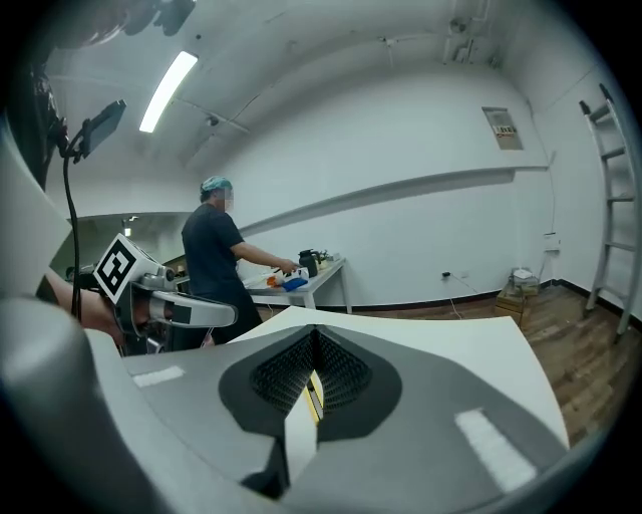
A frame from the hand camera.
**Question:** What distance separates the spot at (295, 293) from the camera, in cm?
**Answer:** Looks like 104.6 cm.

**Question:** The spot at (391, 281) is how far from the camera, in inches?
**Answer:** Around 66.2 in.

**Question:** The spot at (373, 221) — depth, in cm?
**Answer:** 162.5 cm from the camera.

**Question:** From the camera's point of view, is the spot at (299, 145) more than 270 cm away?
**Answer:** No

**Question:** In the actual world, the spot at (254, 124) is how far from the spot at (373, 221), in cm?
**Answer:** The distance is about 246.0 cm.

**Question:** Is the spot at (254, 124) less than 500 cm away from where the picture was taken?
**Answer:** Yes

